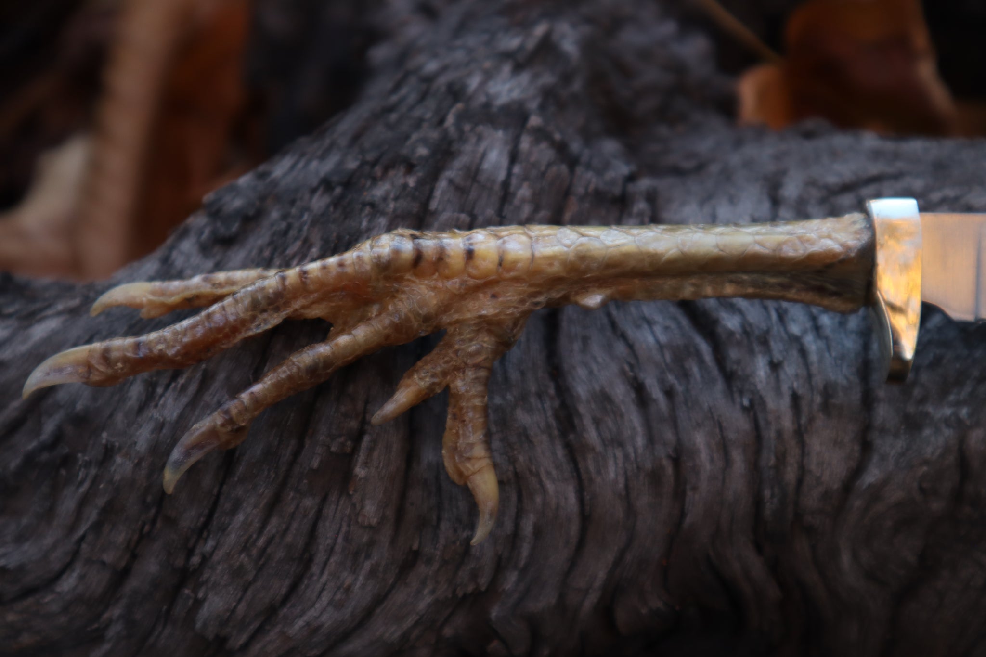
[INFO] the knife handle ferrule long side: 0.032 m
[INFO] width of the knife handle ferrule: 0.008 m
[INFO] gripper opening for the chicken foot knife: 0.054 m
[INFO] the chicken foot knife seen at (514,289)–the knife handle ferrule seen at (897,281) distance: 0.067 m
